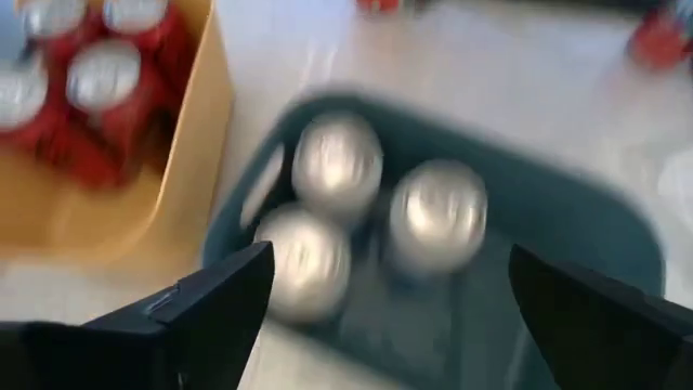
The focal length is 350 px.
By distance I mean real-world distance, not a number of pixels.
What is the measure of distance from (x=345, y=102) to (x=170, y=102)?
154 mm

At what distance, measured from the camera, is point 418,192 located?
228 millimetres

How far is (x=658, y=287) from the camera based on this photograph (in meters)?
0.22

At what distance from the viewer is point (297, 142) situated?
27.3 cm

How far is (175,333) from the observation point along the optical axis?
5.9 cm

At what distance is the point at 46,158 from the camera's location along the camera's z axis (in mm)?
280

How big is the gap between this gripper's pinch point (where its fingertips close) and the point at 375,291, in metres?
0.23

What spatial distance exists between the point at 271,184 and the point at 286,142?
0.111ft

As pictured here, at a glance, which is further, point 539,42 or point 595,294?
point 539,42

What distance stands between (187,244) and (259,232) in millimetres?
119

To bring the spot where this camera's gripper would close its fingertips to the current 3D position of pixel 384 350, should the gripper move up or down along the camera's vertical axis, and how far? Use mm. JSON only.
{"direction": "down", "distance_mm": 113}

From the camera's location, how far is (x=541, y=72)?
0.43 metres

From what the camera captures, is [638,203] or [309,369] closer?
[309,369]

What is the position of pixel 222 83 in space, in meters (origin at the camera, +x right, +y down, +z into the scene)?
(-0.128, -0.115, 0.351)

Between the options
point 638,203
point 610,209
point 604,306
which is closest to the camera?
point 604,306

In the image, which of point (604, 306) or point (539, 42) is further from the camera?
point (539, 42)

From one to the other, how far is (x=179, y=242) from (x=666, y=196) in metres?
0.49

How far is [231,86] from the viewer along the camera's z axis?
38.6cm

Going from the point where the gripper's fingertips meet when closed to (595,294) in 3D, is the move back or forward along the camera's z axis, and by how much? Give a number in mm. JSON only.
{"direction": "back", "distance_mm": 39}

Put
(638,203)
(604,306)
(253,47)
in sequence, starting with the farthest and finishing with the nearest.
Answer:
(253,47) > (638,203) > (604,306)

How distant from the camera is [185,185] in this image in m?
0.28

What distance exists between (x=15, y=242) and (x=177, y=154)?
0.603 ft

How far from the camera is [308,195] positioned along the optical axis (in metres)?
0.23

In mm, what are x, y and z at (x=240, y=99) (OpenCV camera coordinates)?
(-129, -118, 414)

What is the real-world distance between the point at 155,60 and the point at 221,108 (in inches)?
2.76

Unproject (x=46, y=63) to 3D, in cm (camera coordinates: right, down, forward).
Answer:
(-26.2, -11.7, 30.0)

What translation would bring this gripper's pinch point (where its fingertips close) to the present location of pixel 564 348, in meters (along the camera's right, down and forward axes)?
(0.039, 0.015, -0.030)
